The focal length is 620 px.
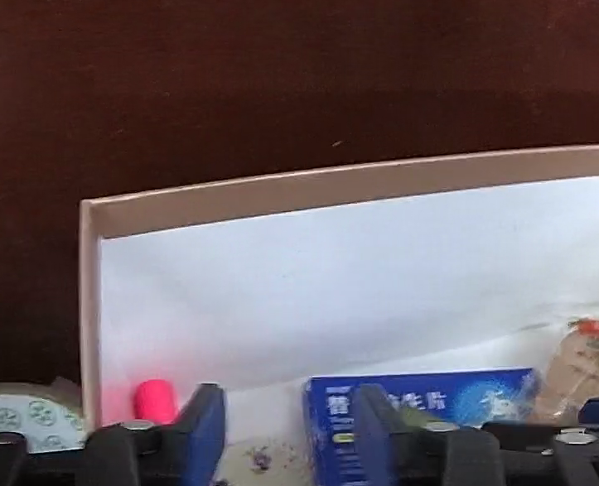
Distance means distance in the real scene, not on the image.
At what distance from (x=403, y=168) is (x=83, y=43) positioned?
4.52 inches

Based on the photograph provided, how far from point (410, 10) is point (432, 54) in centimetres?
2.1

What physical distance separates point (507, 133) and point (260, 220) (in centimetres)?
11.7

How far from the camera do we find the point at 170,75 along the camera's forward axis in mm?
198

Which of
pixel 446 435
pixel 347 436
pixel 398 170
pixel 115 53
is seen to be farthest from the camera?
pixel 347 436

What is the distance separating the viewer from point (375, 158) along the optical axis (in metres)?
0.242

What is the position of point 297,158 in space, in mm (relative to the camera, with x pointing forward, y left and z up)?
(232, 1, 32)

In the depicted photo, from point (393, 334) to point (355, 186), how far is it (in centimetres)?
8.8

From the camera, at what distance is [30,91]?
187mm

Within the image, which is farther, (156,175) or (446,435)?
(156,175)

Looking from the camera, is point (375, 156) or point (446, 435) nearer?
point (446, 435)

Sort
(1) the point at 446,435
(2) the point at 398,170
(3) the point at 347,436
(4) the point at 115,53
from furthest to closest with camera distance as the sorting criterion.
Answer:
(3) the point at 347,436 > (2) the point at 398,170 > (4) the point at 115,53 > (1) the point at 446,435

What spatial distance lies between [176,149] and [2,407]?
0.121m

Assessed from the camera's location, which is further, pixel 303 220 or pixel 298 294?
pixel 298 294

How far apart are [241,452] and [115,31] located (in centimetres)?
16.9

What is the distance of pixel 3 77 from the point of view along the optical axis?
182 mm

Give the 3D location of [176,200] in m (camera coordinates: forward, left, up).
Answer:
(0.191, 0.038, 0.013)

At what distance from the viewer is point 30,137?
7.80 inches

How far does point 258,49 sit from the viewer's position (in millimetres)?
200

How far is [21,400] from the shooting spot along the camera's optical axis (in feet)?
0.714

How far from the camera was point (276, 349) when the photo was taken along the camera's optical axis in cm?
25.5

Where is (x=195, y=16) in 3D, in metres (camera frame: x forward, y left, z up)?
(0.187, 0.033, 0.072)

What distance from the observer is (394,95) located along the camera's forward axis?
0.224 metres
